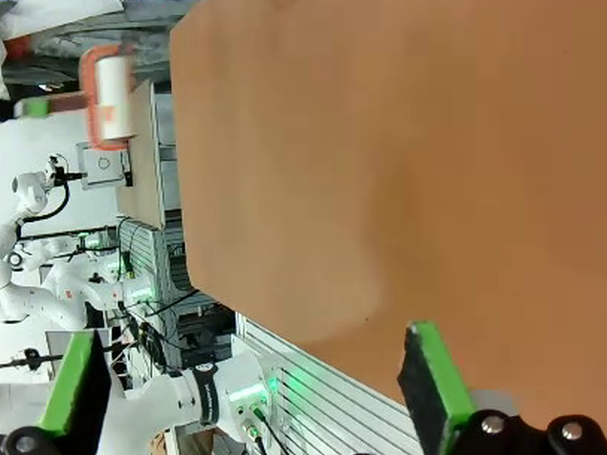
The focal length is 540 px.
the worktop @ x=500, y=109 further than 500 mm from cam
No.
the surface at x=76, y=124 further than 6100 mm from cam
No.
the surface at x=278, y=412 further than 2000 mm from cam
No.
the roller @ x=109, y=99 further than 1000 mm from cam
No.
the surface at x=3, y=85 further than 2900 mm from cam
No.
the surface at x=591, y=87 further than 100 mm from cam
Yes.
